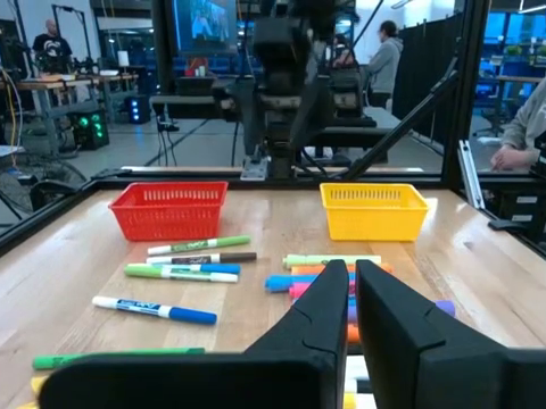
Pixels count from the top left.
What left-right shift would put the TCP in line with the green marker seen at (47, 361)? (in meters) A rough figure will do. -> left 0.23
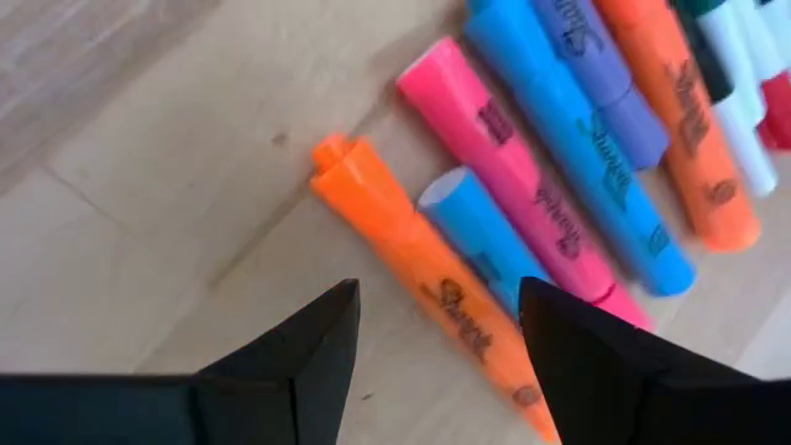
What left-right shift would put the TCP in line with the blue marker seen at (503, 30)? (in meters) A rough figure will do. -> right 0.02
